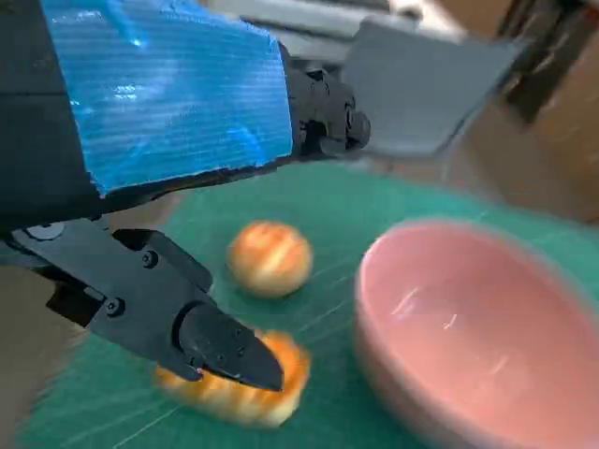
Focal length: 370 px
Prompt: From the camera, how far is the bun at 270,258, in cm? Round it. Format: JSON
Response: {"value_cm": 33}

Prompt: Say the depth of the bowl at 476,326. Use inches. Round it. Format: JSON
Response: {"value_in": 13}

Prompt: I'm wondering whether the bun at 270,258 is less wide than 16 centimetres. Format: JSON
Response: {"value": true}

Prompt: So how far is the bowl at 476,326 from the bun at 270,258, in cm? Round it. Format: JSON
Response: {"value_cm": 20}

